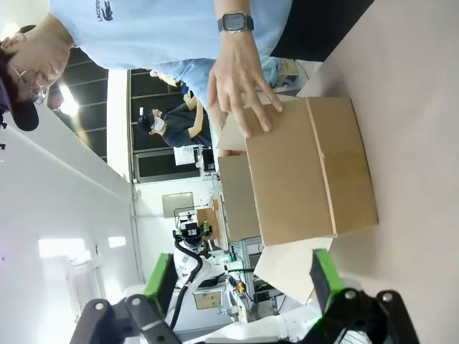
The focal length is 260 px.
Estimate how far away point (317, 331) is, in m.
0.08
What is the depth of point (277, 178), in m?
0.42
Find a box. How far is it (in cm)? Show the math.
Position in the image: (302, 188)
Endpoints: (283, 112), (306, 239)
Span in pixels = sqrt((306 - 283)^2 + (239 - 112)^2) = 129 px
Real span ≈ 22.0 cm
Depth = focal length * real span / span in pixels = 260 * 22.0 / 129 = 44.3 cm
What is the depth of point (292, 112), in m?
0.44
